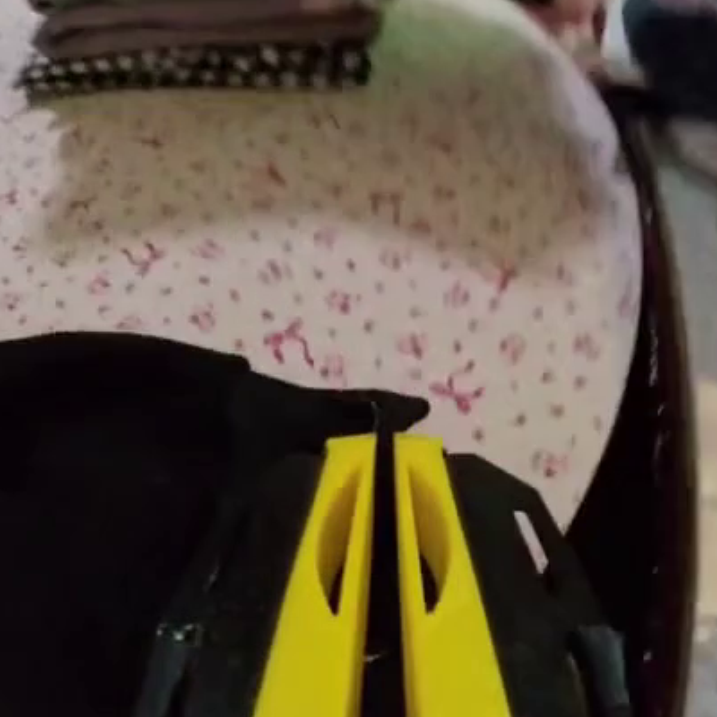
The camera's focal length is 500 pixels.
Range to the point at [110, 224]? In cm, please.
I'd say 31.5 cm.
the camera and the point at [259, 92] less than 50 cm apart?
Yes.
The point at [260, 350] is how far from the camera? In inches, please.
10.5 in or so.
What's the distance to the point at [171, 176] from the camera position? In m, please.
Maybe 0.337 m.
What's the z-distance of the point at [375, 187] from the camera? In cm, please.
Maybe 33.0 cm.
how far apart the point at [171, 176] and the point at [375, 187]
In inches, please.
5.6 in or so.
